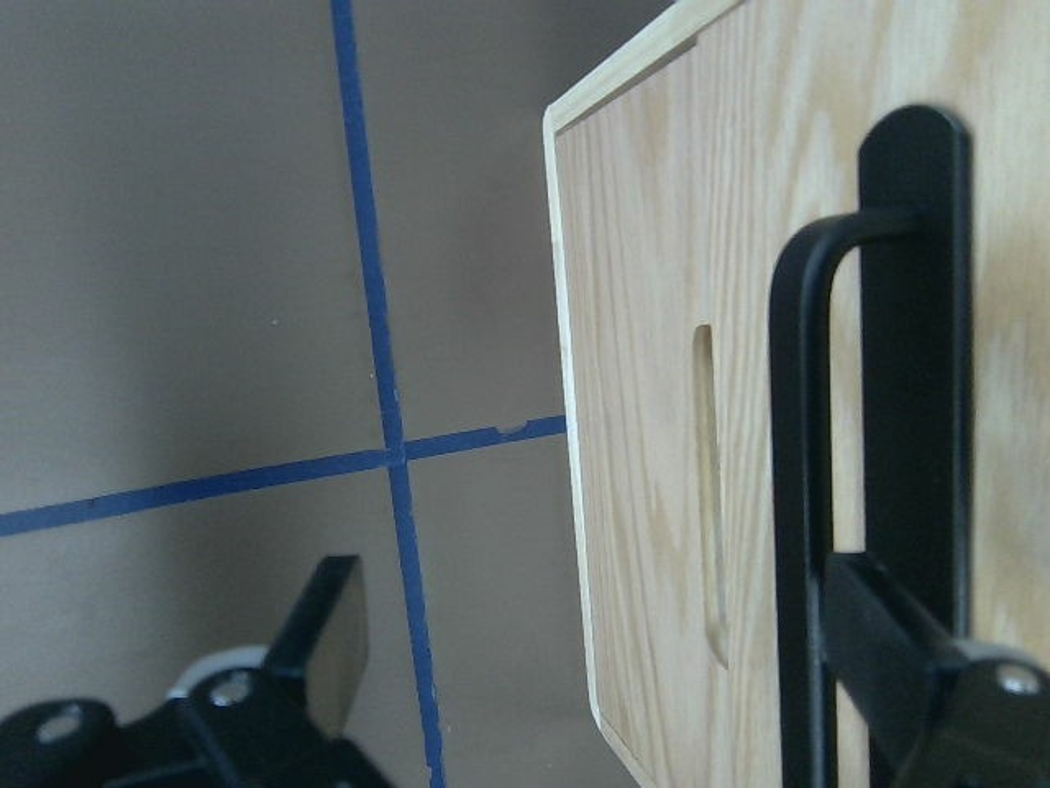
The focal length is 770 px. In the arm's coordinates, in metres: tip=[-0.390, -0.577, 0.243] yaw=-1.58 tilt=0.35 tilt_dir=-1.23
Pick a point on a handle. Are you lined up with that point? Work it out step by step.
Handle: at (801, 493)
Spot straight below the gripper: (415, 430)
Error right in the picture: about 0.040 m
Error up in the picture: about 0.017 m, after correcting for the viewing angle (in raw pixels, the point is below the landing spot)
Picture right, in the arm's axes = (cos(yaw), sin(yaw)) = (cos(-1.58), sin(-1.58)) = (-0.009, -1.000)
Picture up, in the arm's axes = (-sin(yaw), cos(yaw)) = (1.000, -0.009)
Move = error right * picture right + error up * picture up = 0.040 * (-0.009, -1.000) + 0.017 * (1.000, -0.009) = (0.017, -0.040) m
Goal = tip + move = (-0.390, -0.577) + (0.017, -0.040) = (-0.373, -0.617) m
Length of the move = sqrt(0.017^2 + (-0.040)^2) = 0.043 m
Lined up (within 0.02 m)? 0.043 >= 0.02, so no
